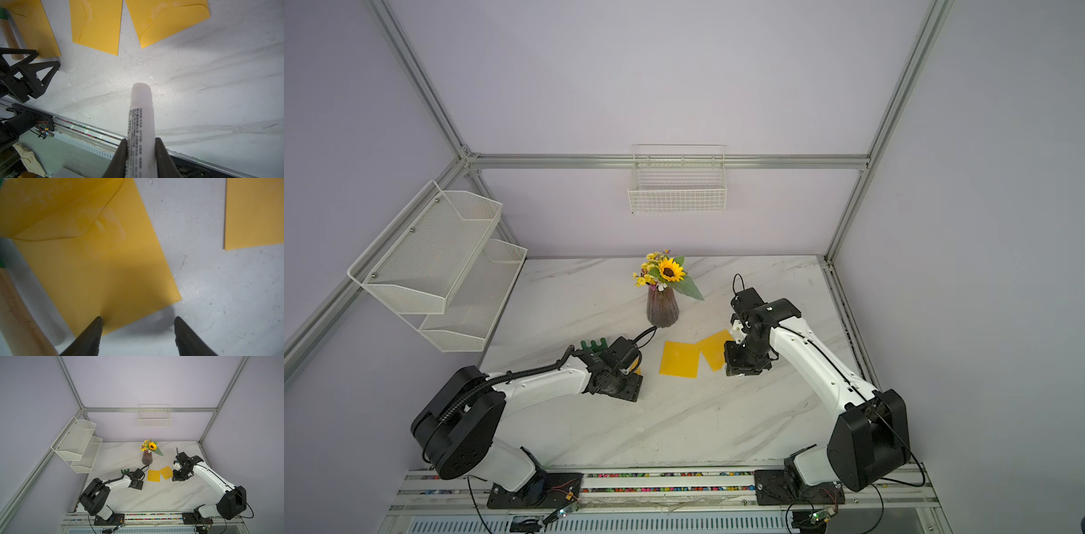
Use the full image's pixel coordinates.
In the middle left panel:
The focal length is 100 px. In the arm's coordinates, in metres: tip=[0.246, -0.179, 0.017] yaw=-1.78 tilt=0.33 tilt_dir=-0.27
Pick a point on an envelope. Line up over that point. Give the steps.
Envelope: pixel (91, 263)
Where the gripper would land: (139, 320)
Error right in the picture ≈ -0.042 m
Error up in the picture ≈ 0.053 m
Picture right, in the arm's axes = (cos(yaw), sin(yaw)) = (cos(-1.78), sin(-1.78)) = (-0.208, -0.978)
Picture up, in the arm's axes = (-sin(yaw), cos(yaw)) = (0.978, -0.208)
Move = error right · picture right + error up · picture up = -0.042 · (-0.208, -0.978) + 0.053 · (0.978, -0.208) = (0.061, 0.030) m
New position = tip + move = (0.246, -0.179) + (0.061, 0.030) = (0.307, -0.149) m
Length of the move = √(0.061² + 0.030²) = 0.068 m
Already lined up (within 0.02 m)? 0.068 ≥ 0.02, so no
